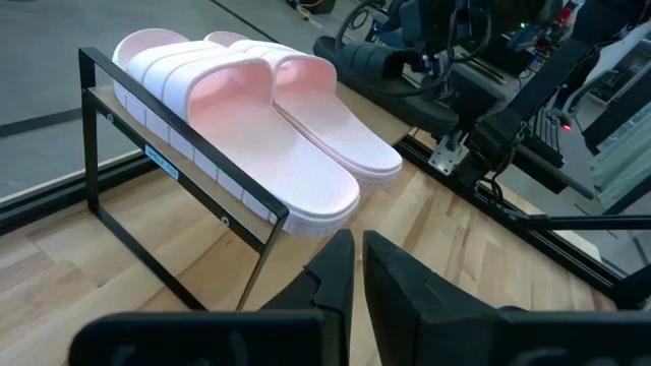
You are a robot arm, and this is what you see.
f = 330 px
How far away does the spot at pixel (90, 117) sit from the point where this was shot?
28.4 centimetres.
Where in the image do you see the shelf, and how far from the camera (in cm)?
(183, 174), 23.5 centimetres
